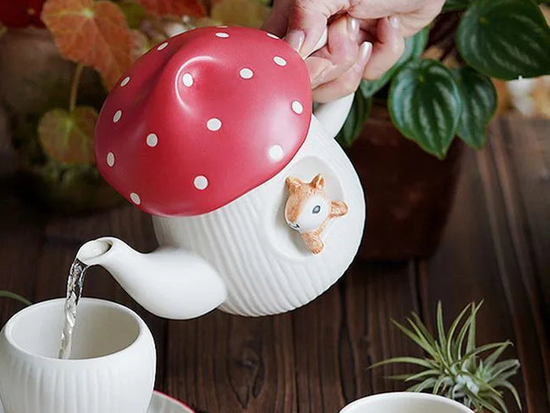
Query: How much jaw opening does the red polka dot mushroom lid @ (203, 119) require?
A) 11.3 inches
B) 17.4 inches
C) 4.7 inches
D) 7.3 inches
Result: C)
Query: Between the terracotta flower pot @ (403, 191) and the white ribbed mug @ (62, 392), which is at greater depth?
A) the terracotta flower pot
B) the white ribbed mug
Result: A)
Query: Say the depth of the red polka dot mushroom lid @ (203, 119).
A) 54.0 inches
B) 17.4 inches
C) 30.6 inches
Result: C)
